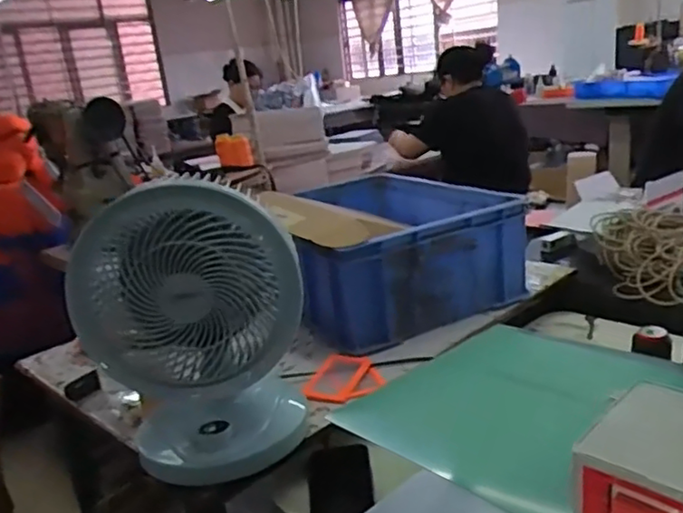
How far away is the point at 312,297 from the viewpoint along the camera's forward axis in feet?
3.160

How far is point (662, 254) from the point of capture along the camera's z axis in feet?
3.454

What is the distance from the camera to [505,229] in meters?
0.966

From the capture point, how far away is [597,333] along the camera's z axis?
1021mm

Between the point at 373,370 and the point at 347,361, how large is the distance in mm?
38

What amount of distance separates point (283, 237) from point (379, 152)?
66.50 inches

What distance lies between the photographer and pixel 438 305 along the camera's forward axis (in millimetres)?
945

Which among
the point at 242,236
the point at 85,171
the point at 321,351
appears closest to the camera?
the point at 242,236

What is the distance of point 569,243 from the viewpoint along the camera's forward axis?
1318 millimetres

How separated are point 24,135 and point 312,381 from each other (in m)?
1.511

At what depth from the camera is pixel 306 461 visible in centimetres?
79.3

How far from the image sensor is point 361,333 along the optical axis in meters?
0.908

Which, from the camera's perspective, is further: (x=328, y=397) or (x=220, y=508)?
(x=328, y=397)

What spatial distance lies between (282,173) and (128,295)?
43.22 inches

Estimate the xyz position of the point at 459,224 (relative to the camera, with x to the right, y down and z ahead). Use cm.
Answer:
(17.2, -4.7, 92.8)

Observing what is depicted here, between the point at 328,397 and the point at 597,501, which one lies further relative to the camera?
the point at 328,397

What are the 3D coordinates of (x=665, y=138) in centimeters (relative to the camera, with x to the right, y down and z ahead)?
(93.2, -34.0, 183.2)

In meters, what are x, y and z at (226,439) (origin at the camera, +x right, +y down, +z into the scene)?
(-0.122, 0.192, 0.669)

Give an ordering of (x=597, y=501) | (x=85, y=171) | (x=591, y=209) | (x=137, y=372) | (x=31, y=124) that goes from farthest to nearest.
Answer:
1. (x=31, y=124)
2. (x=85, y=171)
3. (x=591, y=209)
4. (x=137, y=372)
5. (x=597, y=501)

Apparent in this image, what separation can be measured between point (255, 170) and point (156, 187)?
2.826 ft

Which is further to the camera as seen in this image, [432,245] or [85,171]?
[85,171]

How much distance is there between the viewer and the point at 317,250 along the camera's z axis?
2.970 feet

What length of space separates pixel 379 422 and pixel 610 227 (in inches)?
24.40
